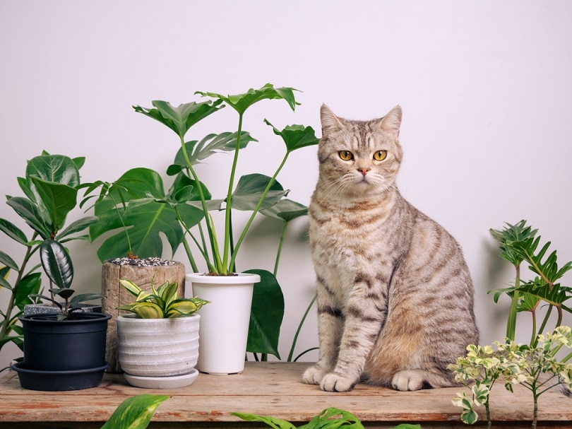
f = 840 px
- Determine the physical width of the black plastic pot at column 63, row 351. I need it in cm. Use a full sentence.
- The black plastic pot at column 63, row 351 measures 12.9 cm across.
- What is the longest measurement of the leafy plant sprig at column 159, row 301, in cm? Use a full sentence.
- Physically, the leafy plant sprig at column 159, row 301 is about 12.1 cm in length.
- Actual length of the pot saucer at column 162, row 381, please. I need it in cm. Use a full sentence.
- The span of the pot saucer at column 162, row 381 along its longest direction is 9.3 cm.
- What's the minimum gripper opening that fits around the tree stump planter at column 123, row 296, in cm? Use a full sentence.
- The width across the tree stump planter at column 123, row 296 works out to 12.3 cm.
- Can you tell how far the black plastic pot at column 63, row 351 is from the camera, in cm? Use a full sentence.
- The distance between the camera and the black plastic pot at column 63, row 351 comes out to 109.6 cm.
